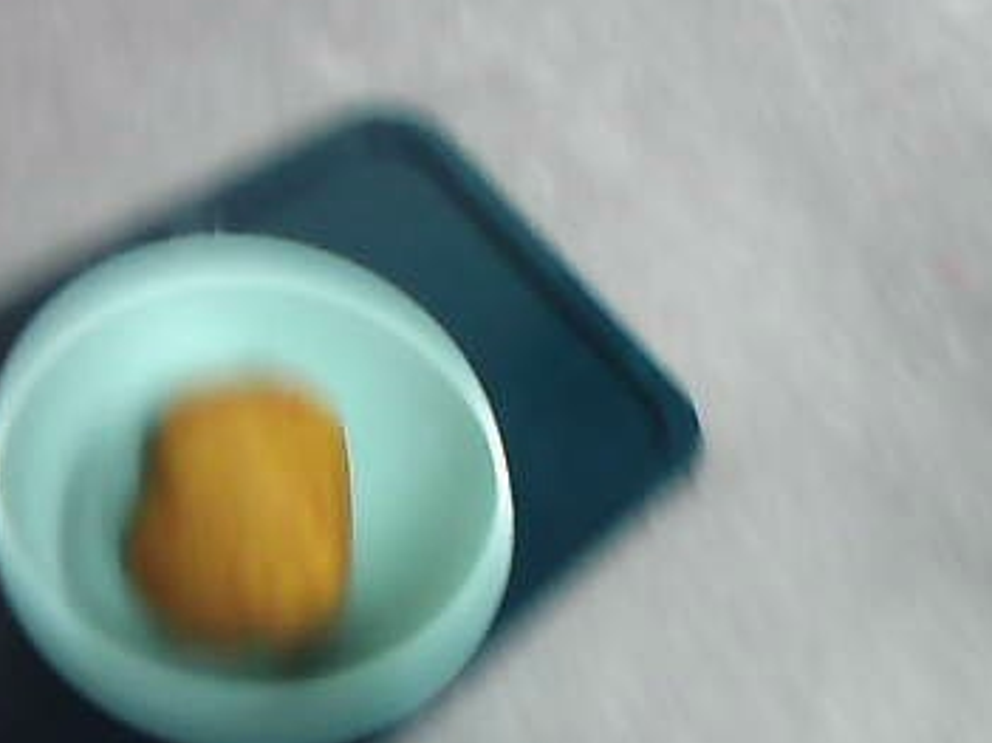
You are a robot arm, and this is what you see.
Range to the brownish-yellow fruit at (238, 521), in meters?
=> 0.315 m
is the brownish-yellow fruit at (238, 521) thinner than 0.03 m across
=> No
